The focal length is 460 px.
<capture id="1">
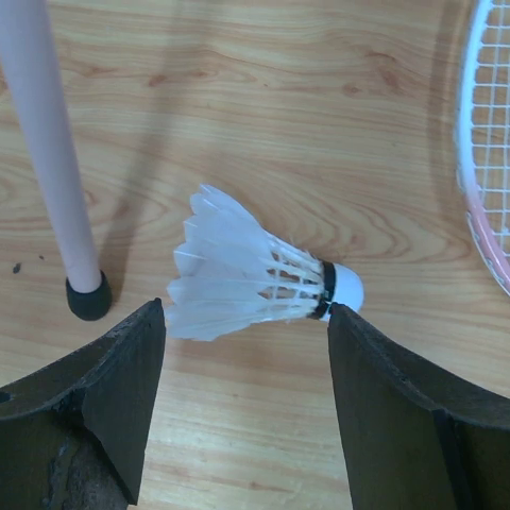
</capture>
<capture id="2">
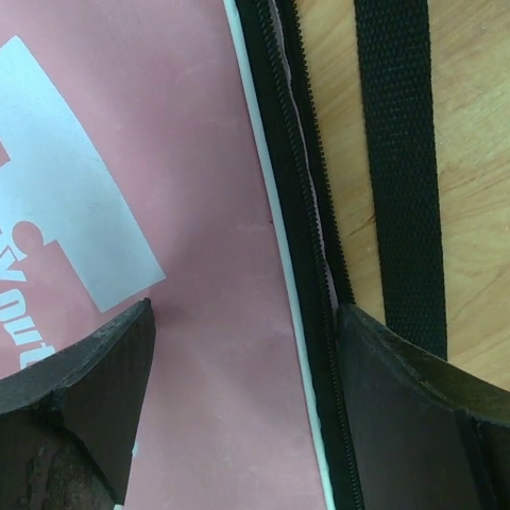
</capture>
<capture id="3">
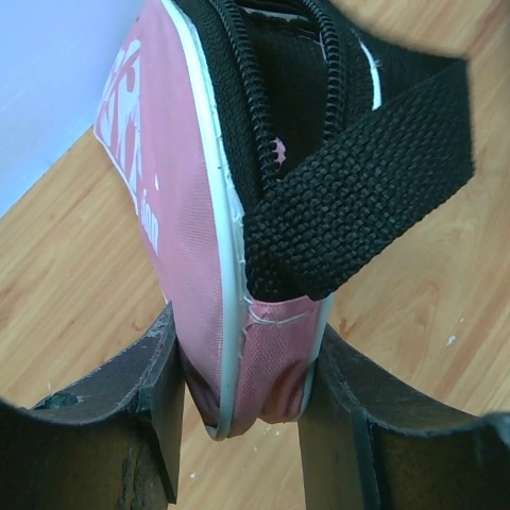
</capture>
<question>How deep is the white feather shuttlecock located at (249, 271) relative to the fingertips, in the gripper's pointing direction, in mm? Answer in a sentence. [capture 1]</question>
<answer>The forward offset of the white feather shuttlecock located at (249, 271) from the gripper's fingertips along the approach axis is 41 millimetres.</answer>
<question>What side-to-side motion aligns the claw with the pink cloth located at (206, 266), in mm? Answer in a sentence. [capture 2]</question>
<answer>The left/right gap between the gripper fingers and the pink cloth located at (206, 266) measures 13 millimetres left.</answer>
